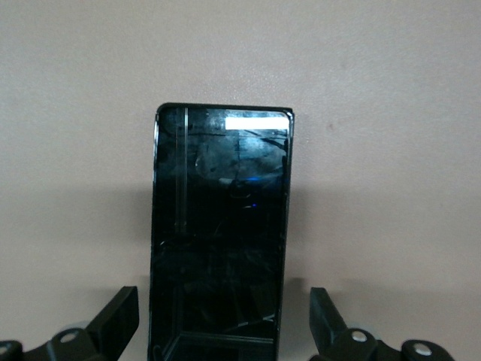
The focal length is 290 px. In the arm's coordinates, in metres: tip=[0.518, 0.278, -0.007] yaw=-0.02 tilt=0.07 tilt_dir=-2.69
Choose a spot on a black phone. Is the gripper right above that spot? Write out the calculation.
Black phone: at (222, 157)
Where the gripper would land: (224, 293)
Gap right in the image ≈ 0.003 m
Gap up in the image ≈ 0.077 m
Image right, in the arm's axes = (cos(yaw), sin(yaw)) = (cos(-0.02), sin(-0.02)) = (1.000, -0.020)
Image up, in the arm's axes = (-sin(yaw), cos(yaw)) = (0.020, 1.000)
Move = gap right · image right + gap up · image up = 0.003 · (1.000, -0.020) + 0.077 · (0.020, 1.000) = (0.005, 0.077) m
Target = tip + move = (0.518, 0.278) + (0.005, 0.077) = (0.523, 0.355) m
Length of the move = √(0.005² + 0.077²) = 0.077 m
Lined up (within 0.02 m)? 0.077 ≥ 0.02, so no
